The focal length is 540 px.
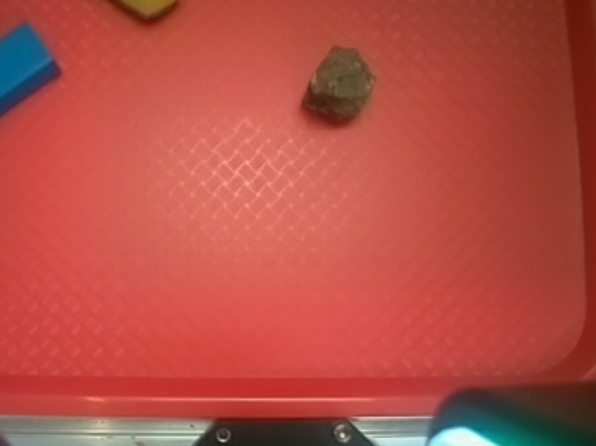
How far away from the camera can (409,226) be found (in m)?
0.296

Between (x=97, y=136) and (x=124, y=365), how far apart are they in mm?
122

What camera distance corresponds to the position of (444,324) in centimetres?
29.1

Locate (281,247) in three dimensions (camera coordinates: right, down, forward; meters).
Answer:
(-0.008, 0.013, 0.286)

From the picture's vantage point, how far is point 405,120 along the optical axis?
1.001 ft

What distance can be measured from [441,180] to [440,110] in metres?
0.039

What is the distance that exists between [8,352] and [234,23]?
213 mm

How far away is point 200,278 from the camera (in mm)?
277

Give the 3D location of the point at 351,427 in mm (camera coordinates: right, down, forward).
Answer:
(28, 103, 269)

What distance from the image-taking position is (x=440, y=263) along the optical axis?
29.5 cm

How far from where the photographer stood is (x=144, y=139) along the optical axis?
0.931 feet

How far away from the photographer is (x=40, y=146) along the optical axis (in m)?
0.276

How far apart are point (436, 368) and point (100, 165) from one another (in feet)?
0.681

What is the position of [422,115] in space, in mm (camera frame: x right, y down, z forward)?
(67, -58, 307)

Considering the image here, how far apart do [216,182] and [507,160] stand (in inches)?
6.27

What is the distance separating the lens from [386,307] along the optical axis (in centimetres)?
28.8

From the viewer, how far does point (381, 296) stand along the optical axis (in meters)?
0.288

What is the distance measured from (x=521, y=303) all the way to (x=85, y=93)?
0.260 m
